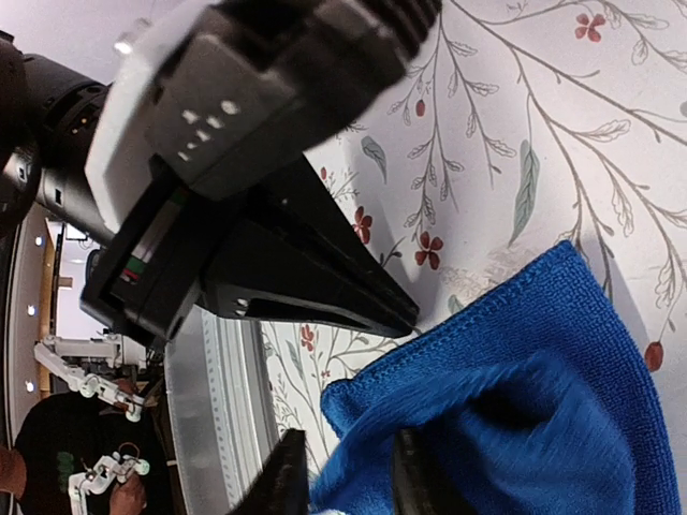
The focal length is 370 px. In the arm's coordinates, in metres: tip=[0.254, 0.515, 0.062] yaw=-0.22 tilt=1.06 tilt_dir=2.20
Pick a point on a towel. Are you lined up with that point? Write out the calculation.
Towel: at (505, 418)
Going straight down, the gripper lands at: (350, 442)
Error right in the image ≈ 0.023 m
Error up in the image ≈ 0.001 m
Image right, in the arm's axes = (cos(yaw), sin(yaw)) = (cos(-0.22), sin(-0.22)) = (0.976, -0.218)
Image up, in the arm's axes = (-sin(yaw), cos(yaw)) = (0.218, 0.976)
Move = error right × image right + error up × image up = 0.023 × (0.976, -0.218) + 0.001 × (0.218, 0.976) = (0.023, -0.004) m
Target = tip + move = (0.254, 0.515) + (0.023, -0.004) = (0.277, 0.511) m
Distance to move = √(0.023² + (-0.004)²) = 0.023 m
Lined up (within 0.02 m)? 0.023 ≥ 0.02, so no
